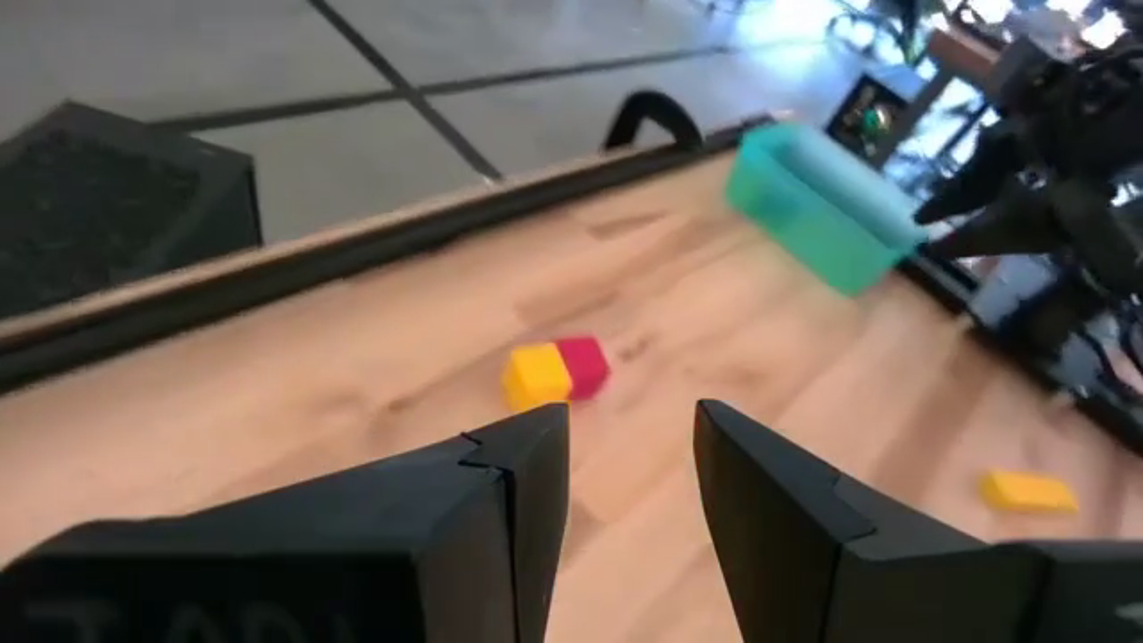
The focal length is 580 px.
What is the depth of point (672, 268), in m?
0.50
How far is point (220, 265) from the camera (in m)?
0.35
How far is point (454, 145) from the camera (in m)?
1.99
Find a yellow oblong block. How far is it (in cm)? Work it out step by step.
Position in the image: (538, 377)
Opposite edges: (505, 383), (565, 368)
Size in the image = √((565 - 505)² + (383 - 368)²) = 62 px
Actual size ≈ 3.8 cm
Depth = focal length · actual size / size in the image = 580 · 3.8 / 62 = 35.5 cm
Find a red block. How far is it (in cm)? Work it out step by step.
Position in the image: (581, 350)
Opposite edges: (578, 339), (592, 396)
Size in the image = √((592 - 578)² + (396 - 339)²) = 59 px
Actual size ≈ 3.8 cm
Depth = focal length · actual size / size in the image = 580 · 3.8 / 59 = 37.4 cm
